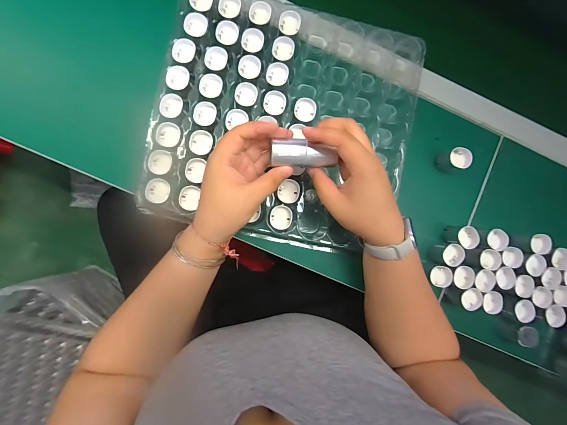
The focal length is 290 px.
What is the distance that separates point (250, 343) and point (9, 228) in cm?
120.0

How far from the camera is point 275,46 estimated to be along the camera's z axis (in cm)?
39.1

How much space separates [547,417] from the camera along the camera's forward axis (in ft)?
1.420

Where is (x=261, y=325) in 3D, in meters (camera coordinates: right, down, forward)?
(-0.025, 0.129, 0.336)

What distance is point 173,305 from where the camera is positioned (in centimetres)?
36.0

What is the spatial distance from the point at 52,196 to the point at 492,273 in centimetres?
128.8

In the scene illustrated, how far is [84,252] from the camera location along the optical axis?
1098 mm

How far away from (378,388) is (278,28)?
43.0 centimetres

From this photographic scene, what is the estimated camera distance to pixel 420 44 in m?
0.397

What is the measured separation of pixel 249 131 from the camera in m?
0.295

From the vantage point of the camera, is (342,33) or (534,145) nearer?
(342,33)

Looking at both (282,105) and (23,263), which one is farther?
(23,263)

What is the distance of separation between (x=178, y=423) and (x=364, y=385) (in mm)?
159

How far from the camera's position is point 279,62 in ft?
1.252

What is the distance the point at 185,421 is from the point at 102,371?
5.81 inches

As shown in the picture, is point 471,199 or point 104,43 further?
point 104,43

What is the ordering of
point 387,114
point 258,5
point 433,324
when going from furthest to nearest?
point 387,114 > point 258,5 > point 433,324

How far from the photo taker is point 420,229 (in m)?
0.472

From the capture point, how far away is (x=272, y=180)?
0.315 m

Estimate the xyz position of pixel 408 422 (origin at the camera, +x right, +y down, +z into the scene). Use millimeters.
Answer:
(97, 163, 229)

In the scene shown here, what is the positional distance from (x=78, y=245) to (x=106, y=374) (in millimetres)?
955

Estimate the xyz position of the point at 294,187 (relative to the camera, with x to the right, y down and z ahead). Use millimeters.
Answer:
(14, -33, 387)

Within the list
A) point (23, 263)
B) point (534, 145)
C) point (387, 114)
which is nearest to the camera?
point (387, 114)
